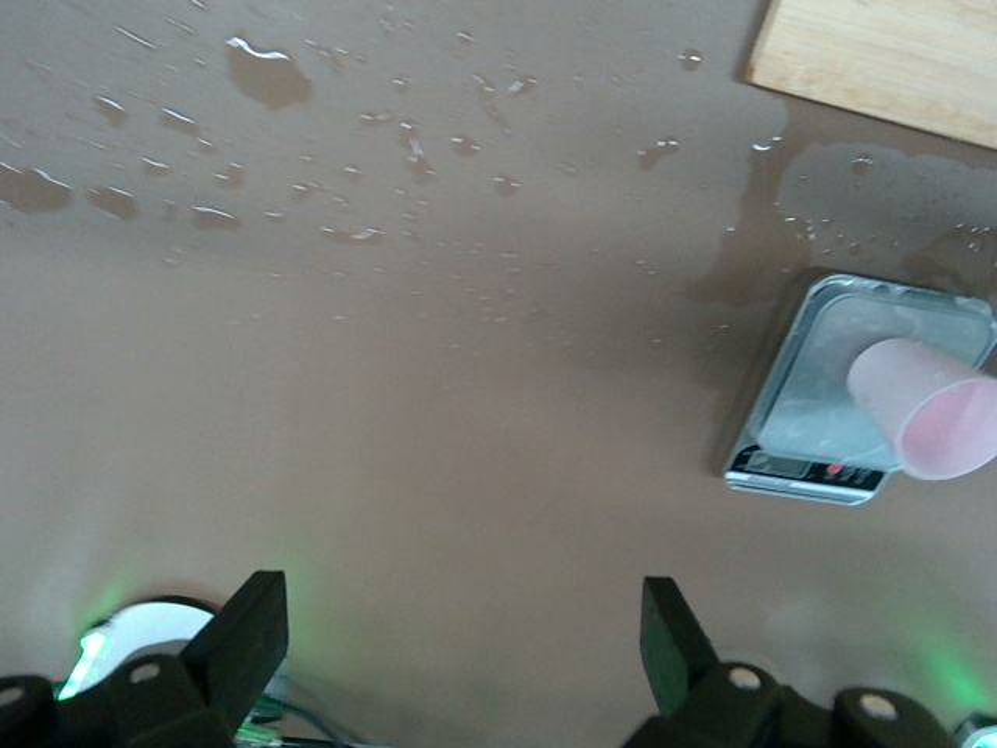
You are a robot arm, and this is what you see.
<question>To line up with the scale at [807, 444], should the gripper slide right or left?</question>
<answer>Right</answer>
<question>gripper too close to the pink cup at [957, 412]. which way should it move sideways, left or right?</question>
<answer>Left</answer>
<question>Is advancing the gripper 200 mm enough to take its fingertips past the scale at [807, 444]?</question>
<answer>No</answer>
